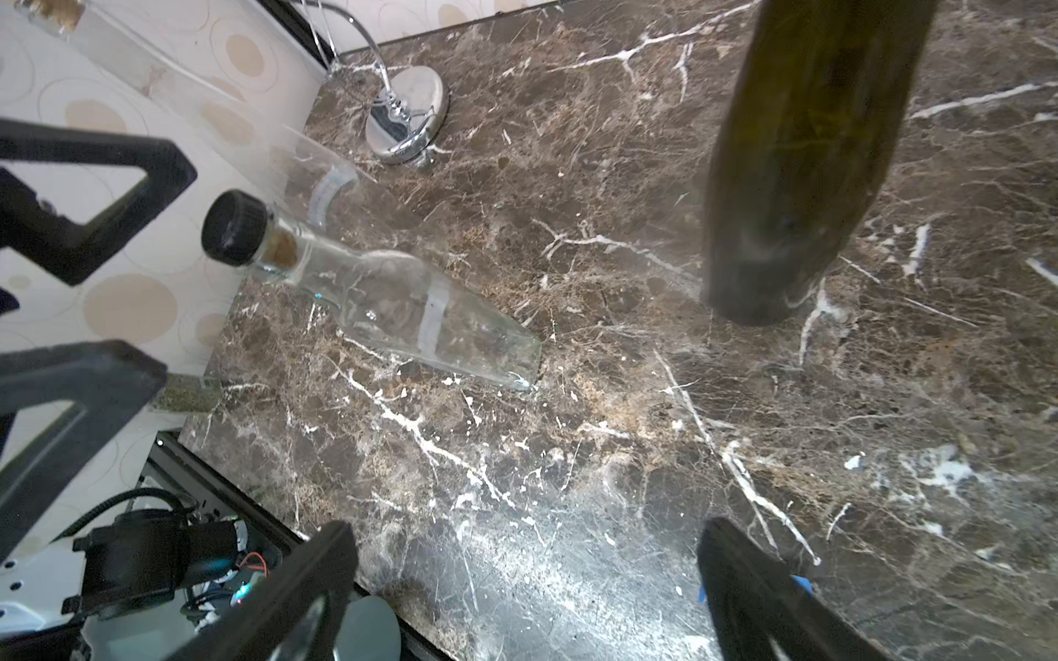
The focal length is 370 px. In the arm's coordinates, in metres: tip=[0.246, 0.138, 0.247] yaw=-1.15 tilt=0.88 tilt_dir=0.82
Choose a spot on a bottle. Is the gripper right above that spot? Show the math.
Bottle: at (405, 310)
Spot straight below the gripper: (652, 488)
Error right in the picture ≈ -0.113 m
Error up in the picture ≈ 0.099 m
Picture right, in the arm's axes = (cos(yaw), sin(yaw)) = (cos(-1.15), sin(-1.15)) = (0.408, -0.913)
Picture up, in the arm's axes = (-sin(yaw), cos(yaw)) = (0.913, 0.408)
Move = error right · picture right + error up · picture up = -0.113 · (0.408, -0.913) + 0.099 · (0.913, 0.408) = (0.044, 0.144) m
Target = tip + move = (0.246, 0.138) + (0.044, 0.144) = (0.290, 0.282) m
Distance to move = √(0.044² + 0.144²) = 0.151 m
Lined up (within 0.02 m)? 0.151 ≥ 0.02, so no
